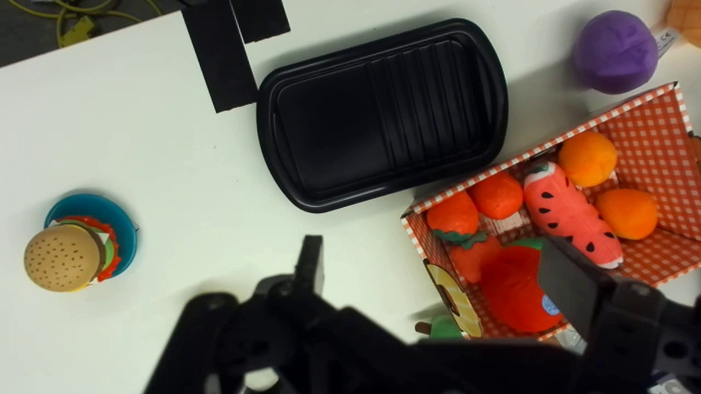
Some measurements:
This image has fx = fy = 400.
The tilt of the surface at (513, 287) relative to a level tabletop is 62 degrees.
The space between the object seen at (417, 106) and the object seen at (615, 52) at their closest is 3.0 inches.
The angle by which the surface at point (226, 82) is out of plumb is 90 degrees.
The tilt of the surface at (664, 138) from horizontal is 82 degrees.
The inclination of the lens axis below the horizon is 76 degrees.
